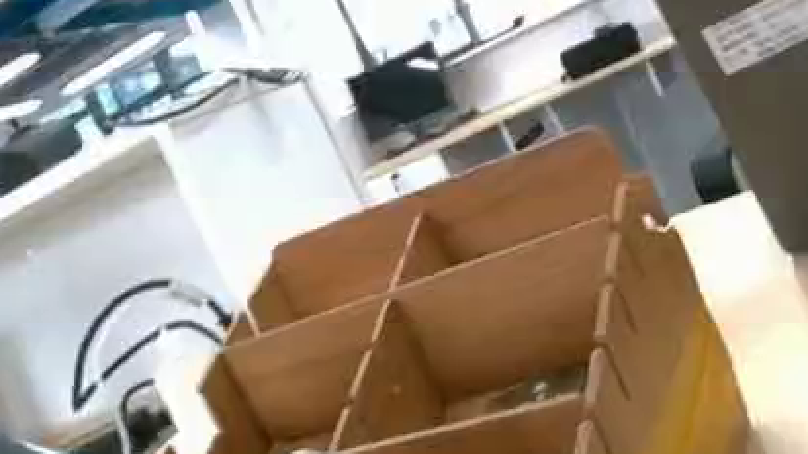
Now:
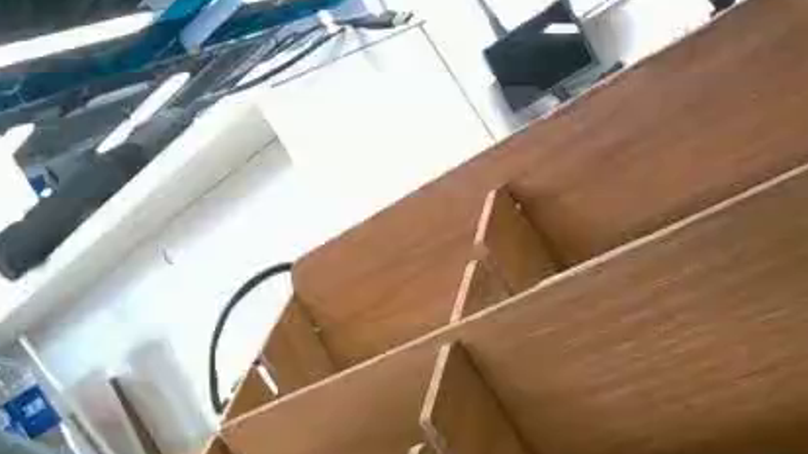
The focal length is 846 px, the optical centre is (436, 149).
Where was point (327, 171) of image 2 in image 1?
[212, 205]
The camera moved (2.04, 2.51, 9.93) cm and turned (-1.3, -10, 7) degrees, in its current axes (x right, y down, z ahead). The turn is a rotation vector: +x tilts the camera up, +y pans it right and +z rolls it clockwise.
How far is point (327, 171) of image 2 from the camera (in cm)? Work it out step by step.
Match in image 1: (212, 205)
Lens distortion: small
With the camera's turn undone = (212, 205) rotated by (1.3, 10, -7) degrees = (371, 202)
Disparity in x = 371 - 327 = 44 px
Pixels from centre = 371 - 436 = -65 px
Depth = (focal length * move right - pixels from centre * move ahead) / disparity = (846 * 2.04 - (-65) * 9.93) / 44 = (1725.84 - (-645.45)) / 44 = 2371.29 / 44 = 53.9 cm
